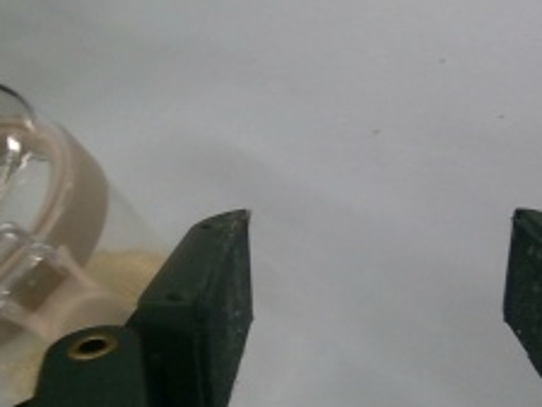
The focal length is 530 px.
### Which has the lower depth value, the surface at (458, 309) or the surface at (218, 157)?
The surface at (458, 309).

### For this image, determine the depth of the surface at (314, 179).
24.6 cm.

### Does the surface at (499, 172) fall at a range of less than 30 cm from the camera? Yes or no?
Yes.

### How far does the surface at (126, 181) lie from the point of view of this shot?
28.9 cm.

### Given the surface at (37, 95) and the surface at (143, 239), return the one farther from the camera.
The surface at (37, 95).

